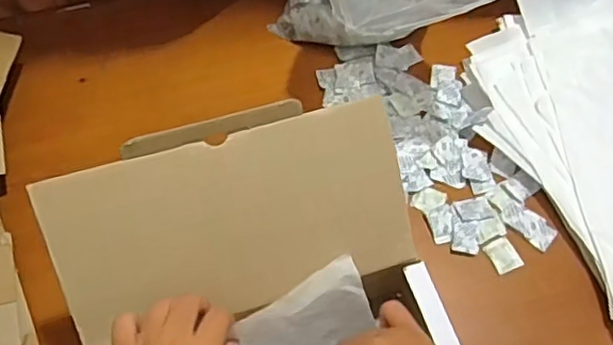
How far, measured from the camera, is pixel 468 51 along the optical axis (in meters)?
0.73

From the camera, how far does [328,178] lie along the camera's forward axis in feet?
1.60

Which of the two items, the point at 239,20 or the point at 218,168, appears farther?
the point at 239,20

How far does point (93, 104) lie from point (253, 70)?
0.634ft

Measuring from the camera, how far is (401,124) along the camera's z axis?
2.294 ft

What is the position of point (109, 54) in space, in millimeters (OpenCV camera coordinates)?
(-242, -144, 751)

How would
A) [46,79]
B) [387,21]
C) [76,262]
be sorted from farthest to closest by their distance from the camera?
1. [46,79]
2. [387,21]
3. [76,262]

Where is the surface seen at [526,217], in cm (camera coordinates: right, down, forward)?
(23.2, 4.8, 64.6)

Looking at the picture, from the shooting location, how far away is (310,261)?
50.3cm

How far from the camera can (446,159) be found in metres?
0.67

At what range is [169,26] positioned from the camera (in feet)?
2.55

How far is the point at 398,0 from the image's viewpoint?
0.61 meters

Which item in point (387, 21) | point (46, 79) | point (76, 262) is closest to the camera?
point (76, 262)

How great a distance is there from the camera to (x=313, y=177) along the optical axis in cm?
48.7

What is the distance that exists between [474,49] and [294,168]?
34.4 centimetres

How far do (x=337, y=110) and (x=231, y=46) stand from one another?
0.33m

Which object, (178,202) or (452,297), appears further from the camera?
(452,297)

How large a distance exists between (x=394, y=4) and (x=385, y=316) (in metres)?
0.31

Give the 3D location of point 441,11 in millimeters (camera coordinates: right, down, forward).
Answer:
(119, -143, 544)

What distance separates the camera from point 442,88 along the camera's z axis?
0.73 meters

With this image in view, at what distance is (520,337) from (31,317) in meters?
0.47

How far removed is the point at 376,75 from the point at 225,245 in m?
0.33

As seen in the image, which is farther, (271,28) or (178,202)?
(271,28)
